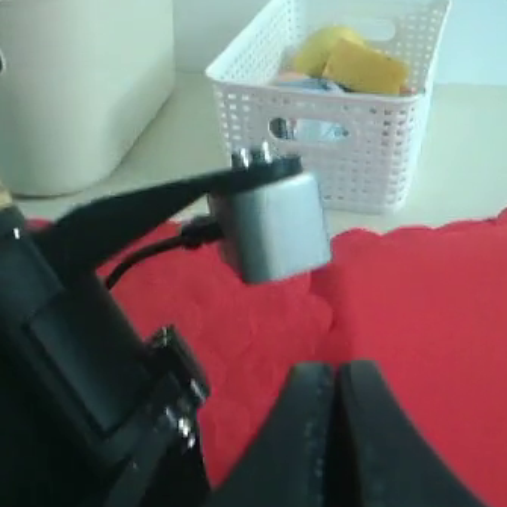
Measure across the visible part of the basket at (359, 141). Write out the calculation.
Actual size ≈ 15.0 cm
Opposite edges: (208, 68), (428, 110)
Size in the image = √((428 - 208)² + (110 - 68)²) = 224 px
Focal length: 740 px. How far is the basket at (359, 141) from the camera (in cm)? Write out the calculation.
Distance = focal length × actual size / size in the image = 740 × 15.0 / 224 = 49.6 cm
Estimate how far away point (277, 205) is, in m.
0.20
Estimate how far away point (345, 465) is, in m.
0.10
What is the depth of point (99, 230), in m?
0.19
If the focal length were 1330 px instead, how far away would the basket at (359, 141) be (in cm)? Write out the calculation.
Distance = focal length × actual size / size in the image = 1330 × 15.0 / 224 = 89.1 cm
